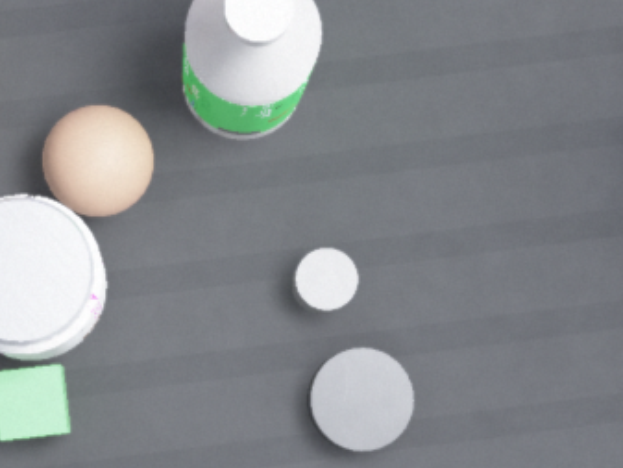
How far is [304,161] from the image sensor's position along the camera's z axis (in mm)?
1000

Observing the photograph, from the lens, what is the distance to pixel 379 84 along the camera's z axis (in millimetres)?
1008

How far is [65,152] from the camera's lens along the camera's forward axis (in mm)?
938

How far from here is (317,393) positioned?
37.96 inches
